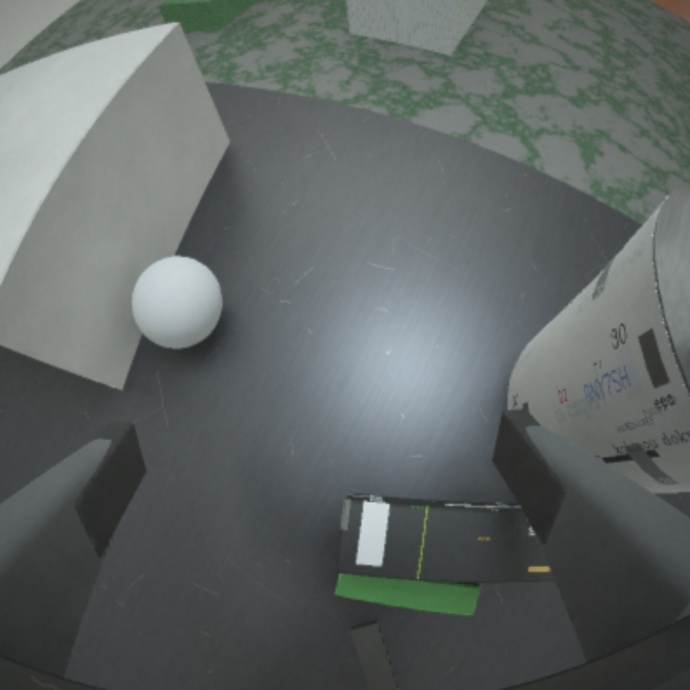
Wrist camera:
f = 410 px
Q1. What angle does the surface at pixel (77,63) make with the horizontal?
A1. 0 degrees

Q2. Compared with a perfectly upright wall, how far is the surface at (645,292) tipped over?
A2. 0 degrees

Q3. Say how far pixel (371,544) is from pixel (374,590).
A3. 41 mm

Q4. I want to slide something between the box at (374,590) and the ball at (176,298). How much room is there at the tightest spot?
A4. 106 mm

